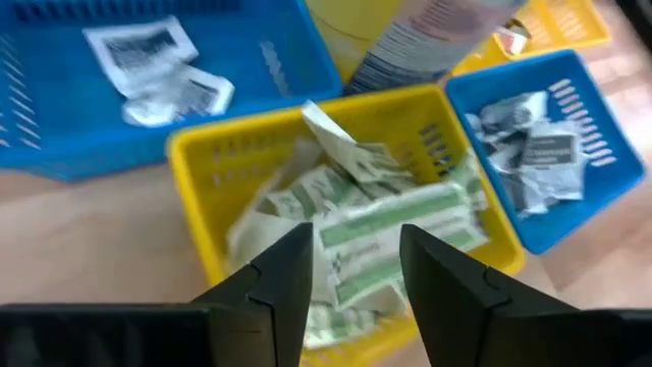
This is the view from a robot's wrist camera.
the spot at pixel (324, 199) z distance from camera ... 16 cm
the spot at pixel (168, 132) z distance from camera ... 14 cm
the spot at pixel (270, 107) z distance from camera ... 15 cm
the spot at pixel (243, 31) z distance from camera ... 22 cm
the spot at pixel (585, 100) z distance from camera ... 26 cm
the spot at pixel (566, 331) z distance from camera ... 4 cm
